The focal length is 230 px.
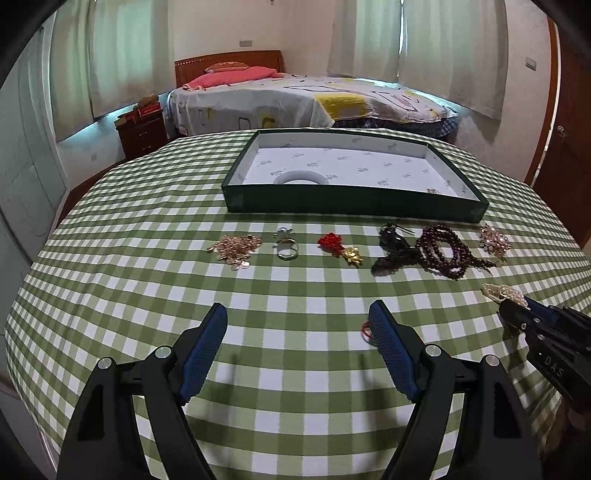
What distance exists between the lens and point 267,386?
121mm

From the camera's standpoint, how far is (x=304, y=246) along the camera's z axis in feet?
0.68

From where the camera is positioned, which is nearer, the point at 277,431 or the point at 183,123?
the point at 277,431

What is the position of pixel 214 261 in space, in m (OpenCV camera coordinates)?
(-0.076, 0.013, 0.195)

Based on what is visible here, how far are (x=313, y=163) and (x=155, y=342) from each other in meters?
0.31

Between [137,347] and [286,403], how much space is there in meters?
0.12

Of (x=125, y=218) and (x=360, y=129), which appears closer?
(x=125, y=218)

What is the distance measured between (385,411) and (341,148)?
39.4 centimetres

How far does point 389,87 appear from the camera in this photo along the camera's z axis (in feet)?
4.63

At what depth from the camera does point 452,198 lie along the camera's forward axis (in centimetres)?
21.1

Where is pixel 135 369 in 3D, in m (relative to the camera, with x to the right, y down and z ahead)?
(-0.063, 0.048, 0.061)

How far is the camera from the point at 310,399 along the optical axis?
11.5 centimetres

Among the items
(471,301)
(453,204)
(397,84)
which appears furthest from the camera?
(397,84)

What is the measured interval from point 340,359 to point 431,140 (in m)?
0.67

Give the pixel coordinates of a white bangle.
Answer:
(301, 177)

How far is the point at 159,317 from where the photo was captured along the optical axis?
5.91 inches

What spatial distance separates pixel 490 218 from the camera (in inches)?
9.82

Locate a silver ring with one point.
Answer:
[286,243]

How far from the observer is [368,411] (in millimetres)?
107
